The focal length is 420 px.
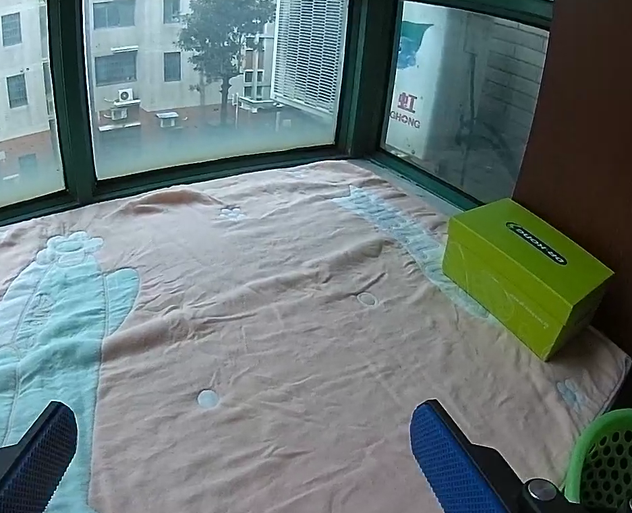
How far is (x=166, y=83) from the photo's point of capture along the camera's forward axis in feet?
2.188

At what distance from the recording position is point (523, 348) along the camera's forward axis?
45.7 cm

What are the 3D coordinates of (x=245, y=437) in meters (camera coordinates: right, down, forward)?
(-0.055, 0.149, 0.316)

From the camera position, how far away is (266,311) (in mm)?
460

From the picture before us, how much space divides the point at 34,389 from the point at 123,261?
0.231m

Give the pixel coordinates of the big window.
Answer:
[67,87]

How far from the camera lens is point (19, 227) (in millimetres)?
536

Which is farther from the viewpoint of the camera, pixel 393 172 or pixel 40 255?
pixel 393 172

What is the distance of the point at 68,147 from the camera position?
1.918 ft

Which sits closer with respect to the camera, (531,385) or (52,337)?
(52,337)

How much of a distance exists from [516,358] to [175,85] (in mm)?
690

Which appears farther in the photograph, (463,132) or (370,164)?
(370,164)

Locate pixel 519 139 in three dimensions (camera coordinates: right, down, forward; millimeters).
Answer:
(436, -247, 780)

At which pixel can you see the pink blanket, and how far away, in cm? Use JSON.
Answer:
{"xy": [242, 316], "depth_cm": 44.7}

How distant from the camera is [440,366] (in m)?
0.417

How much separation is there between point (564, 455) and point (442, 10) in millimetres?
854

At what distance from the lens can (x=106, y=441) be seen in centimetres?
28.7

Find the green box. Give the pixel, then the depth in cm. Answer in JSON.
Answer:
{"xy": [522, 276], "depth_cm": 44.9}

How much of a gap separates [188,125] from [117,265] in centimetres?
35.9

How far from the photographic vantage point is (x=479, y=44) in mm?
744
